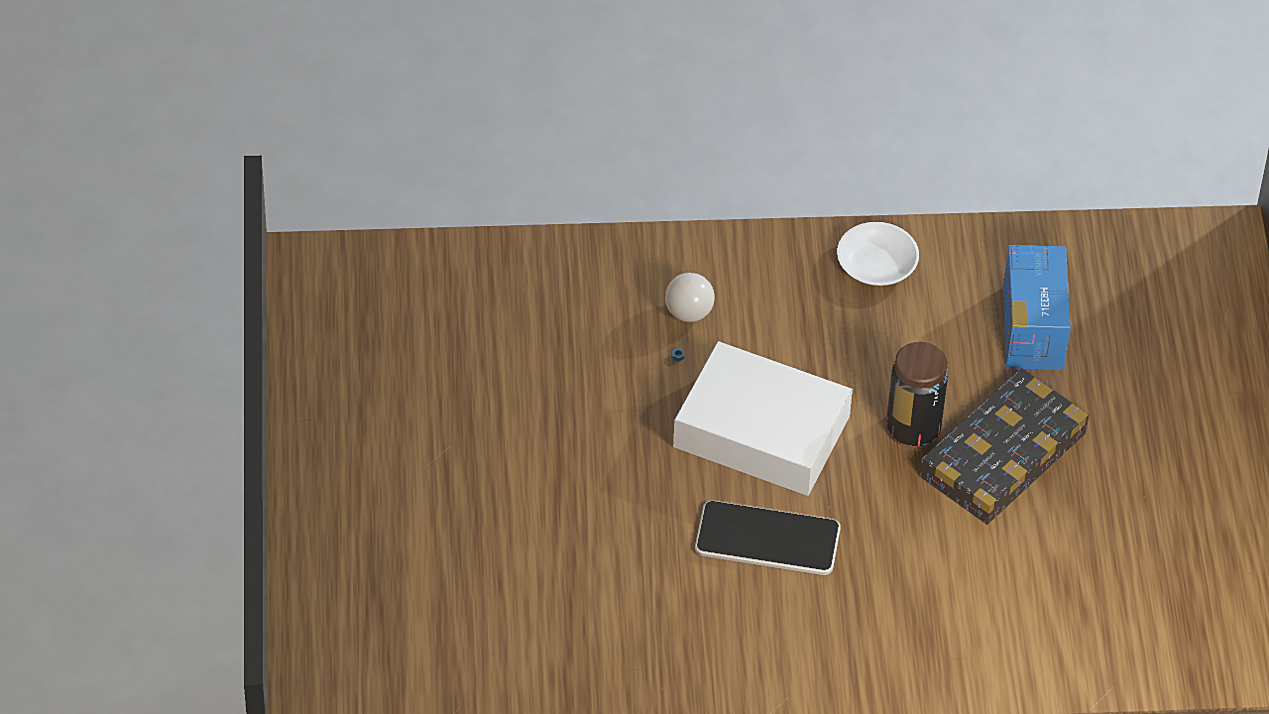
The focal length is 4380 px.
**camera to the ball at pixel column 689, row 297 distance pls
In m, please.**
5.02 m

**Report the point-to-point distance between the box at pixel column 762, row 417 and the bowl at pixel column 877, row 253. In m, please.**
0.32 m

**depth of the jar at pixel column 917, row 394
In m, please.**
4.87 m

**Is the point at column 1073, row 410 in excess of 2 m from the lens? (Y/N)**
Y

**Which of the two, the point at column 682, row 208 or the point at column 478, row 461, is further from the camera?**
The point at column 682, row 208

**Depth check: is the point at column 107, row 165 in front of the bowl at pixel column 877, row 253 from the camera's point of view? (Y/N)**
N

**how far is the jar at pixel column 917, row 394 from the ball at pixel column 689, row 297 in real life
In m, please.**
0.31 m

